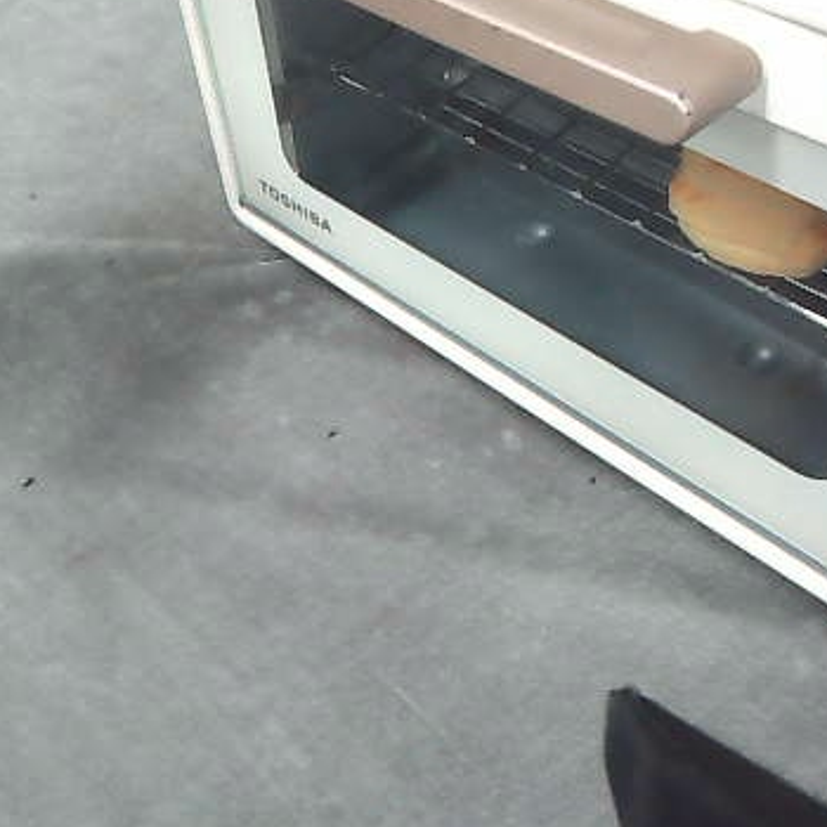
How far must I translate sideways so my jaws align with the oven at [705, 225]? right by 12.3 centimetres
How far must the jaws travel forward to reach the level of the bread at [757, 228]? approx. 19.1 centimetres
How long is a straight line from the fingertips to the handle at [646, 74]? approx. 16.2 centimetres
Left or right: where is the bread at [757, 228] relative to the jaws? right
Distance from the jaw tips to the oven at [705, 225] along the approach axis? approx. 20.7 centimetres
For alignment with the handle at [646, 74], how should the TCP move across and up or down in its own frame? right by 7.5 centimetres, up by 6.9 centimetres
